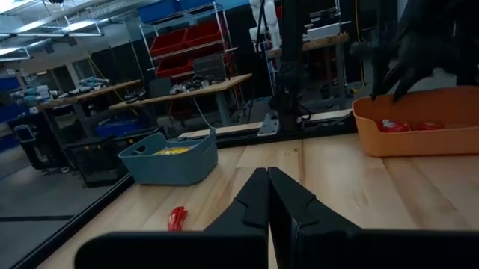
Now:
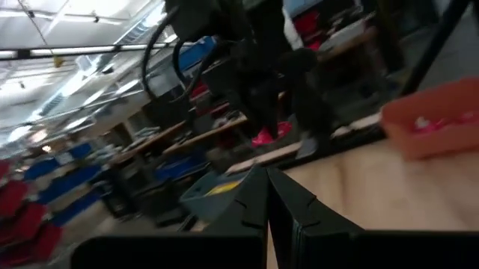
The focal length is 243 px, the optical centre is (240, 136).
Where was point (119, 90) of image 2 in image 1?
[67, 26]
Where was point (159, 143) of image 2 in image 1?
[106, 97]
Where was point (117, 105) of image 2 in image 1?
[62, 44]
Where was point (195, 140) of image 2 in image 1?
[148, 102]
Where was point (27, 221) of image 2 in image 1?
out of view
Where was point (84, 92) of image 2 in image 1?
[19, 16]
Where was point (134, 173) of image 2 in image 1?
[69, 124]
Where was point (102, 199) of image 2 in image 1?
[23, 145]
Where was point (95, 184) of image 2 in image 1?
[17, 126]
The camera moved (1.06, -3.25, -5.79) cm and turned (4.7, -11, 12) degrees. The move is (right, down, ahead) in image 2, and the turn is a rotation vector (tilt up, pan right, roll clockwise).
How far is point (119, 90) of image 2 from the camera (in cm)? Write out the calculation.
In image 1: (67, 26)
Lens distortion: small
Corrected for the turn = (67, 26) rotated by (-4.7, 11, -12) degrees = (119, 88)
Shift in y = 88 - 90 = -2 px, too small to triangulate
Estimated depth ≈ 473.8 cm
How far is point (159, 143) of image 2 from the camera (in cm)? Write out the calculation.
In image 1: (106, 97)
Lens distortion: small
Corrected for the turn = (106, 97) rotated by (-4.7, 11, -12) degrees = (159, 141)
Shift in y = 141 - 143 = -2 px, too small to triangulate
Estimated depth ≈ 365.0 cm
